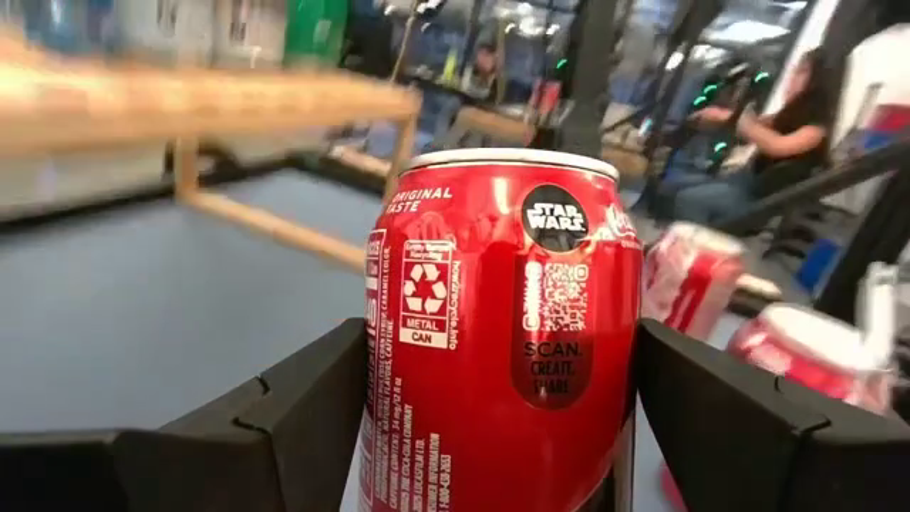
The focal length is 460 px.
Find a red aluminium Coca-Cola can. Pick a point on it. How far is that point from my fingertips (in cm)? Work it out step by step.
Where the fingertips would meet: at (501, 341), depth ≈ 11.0 cm
Red aluminium Coca-Cola can: at (504, 249), depth ≈ 8.3 cm
Forward = object depth - fingertip depth = 8.3 - 11.0 = -2.7 cm
Right of the fingertips ≈ -0.2 cm
Down from the fingertips ≈ -2.1 cm
Straight-line distance = sqrt(forward^2 + right^2 + down^2) = sqrt((-2.7)^2 + (-0.2)^2 + (-2.1)^2) = 3.4 cm
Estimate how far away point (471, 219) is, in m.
0.09
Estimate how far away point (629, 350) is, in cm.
9.3
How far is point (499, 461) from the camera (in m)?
0.08
